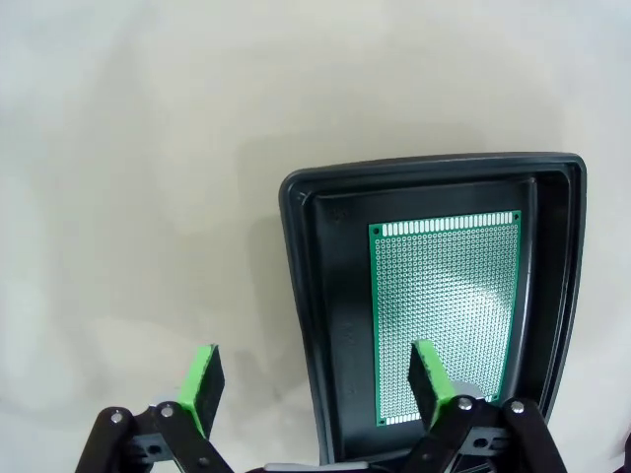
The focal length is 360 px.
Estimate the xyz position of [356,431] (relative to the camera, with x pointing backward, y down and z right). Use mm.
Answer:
(-187, 111, 24)

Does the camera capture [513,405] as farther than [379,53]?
No

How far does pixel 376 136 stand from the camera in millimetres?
150

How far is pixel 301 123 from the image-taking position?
148mm

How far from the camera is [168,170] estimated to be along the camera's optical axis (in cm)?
15.0

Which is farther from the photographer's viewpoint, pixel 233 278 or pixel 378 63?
pixel 233 278

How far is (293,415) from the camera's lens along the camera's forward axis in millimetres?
185

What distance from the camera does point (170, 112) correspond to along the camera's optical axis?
0.470 ft

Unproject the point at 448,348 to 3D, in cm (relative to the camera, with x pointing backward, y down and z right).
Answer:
(-17.7, 5.8, 7.2)

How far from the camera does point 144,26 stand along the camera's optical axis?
5.18 inches

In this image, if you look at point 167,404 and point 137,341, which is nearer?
point 167,404

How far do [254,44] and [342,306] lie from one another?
0.13 m

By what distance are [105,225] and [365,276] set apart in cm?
13.0

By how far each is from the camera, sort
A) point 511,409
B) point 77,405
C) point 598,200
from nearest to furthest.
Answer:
1. point 511,409
2. point 598,200
3. point 77,405

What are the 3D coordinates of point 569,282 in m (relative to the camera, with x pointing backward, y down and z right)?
(-0.142, 0.020, 0.125)

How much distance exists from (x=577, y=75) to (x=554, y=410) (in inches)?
8.96

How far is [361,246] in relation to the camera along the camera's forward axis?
0.16 metres

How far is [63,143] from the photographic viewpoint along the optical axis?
0.14m

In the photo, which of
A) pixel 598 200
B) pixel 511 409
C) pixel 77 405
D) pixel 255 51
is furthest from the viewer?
pixel 77 405

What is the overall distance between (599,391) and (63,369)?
393mm

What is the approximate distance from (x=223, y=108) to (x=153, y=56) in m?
0.04

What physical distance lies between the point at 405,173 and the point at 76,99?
0.523 ft

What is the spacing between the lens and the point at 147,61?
0.14 meters
